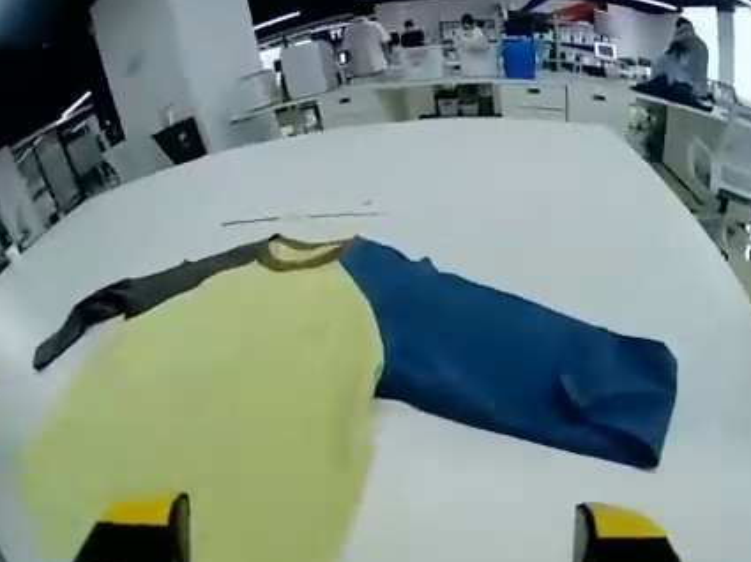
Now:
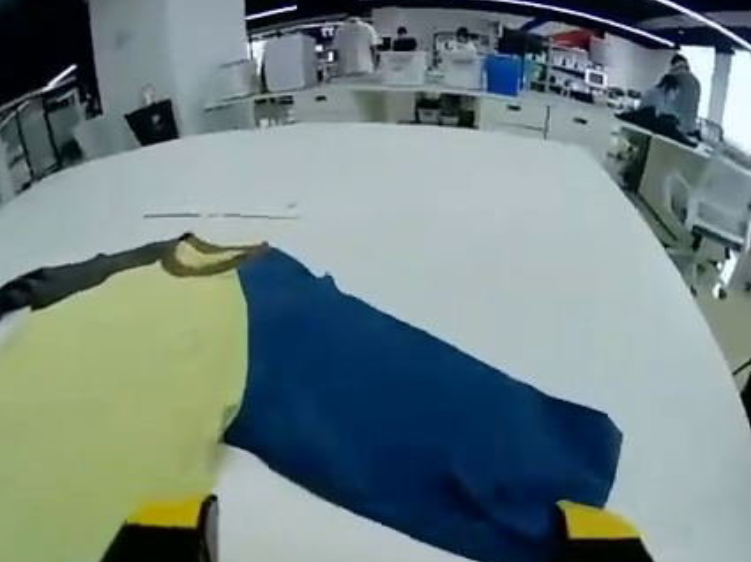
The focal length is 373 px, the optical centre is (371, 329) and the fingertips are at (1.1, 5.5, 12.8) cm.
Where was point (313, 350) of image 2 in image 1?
[431, 318]
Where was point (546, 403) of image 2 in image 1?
[618, 340]
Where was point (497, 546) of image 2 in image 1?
[600, 444]
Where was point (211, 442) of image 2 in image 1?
[365, 399]
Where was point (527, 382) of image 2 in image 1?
[601, 326]
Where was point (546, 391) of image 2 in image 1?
[616, 331]
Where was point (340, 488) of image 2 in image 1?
[480, 417]
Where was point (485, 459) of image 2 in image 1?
[582, 384]
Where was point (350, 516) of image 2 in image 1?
[492, 436]
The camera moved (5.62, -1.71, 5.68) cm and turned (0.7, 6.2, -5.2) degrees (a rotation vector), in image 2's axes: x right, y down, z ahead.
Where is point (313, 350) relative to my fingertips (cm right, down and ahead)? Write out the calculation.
Match in image 1: (431, 318)
Lens distortion: small
Corrected for the turn = (431, 318) rotated by (-0.7, -6.2, 5.2) degrees = (391, 326)
Shift in x = 391 - 313 = 78 px
Pixels from centre = 391 - 371 = 20 px
Depth = (focal length × move right - pixels from centre × move ahead) / shift = (373 × 5.62 - 20 × 5.68) / 78 = (2096.26 - 113.6) / 78 = 1982.66 / 78 = 25.4 cm
Right of the camera = (x - centre x) × depth / focal length = (313 - 371) × 25.4 / 373 = -3.9 cm
Down from the camera = (y - centre y) × depth / focal length = (350 - 329) × 25.4 / 373 = 1.4 cm
Offset = (right, down, depth) - fingertips = (-3.9, 1.4, 25.4) - (1.1, 5.5, 12.8) = (-5.0, -4.1, 12.6) cm
Between the fingers? no
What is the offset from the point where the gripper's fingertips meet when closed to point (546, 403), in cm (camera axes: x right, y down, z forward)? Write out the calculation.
Match in image 1: (618, 340)
Lens distortion: noticeable, but triangulation still works here
Corrected for the turn = (618, 340) rotated by (-0.7, -6.2, 5.2) degrees = (562, 363)
Shift in y = 363 - 403 = -40 px
Pixels from centre = 363 - 329 = 34 px
Depth = (focal length × move down - pixels from centre × move ahead) / shift = (373 × (-1.71) - 34 × 5.68) / (-40) = (-637.83 - 193.12) / (-40) = -830.95 / (-40) = 20.8 cm
Right of the camera ≈ 10.7 cm
Down from the camera ≈ 4.6 cm
Offset = (right, down, depth) - fingertips = (10.7, 4.6, 20.8) - (1.1, 5.5, 12.8) = (9.6, -0.9, 8.0) cm
Between the fingers? no
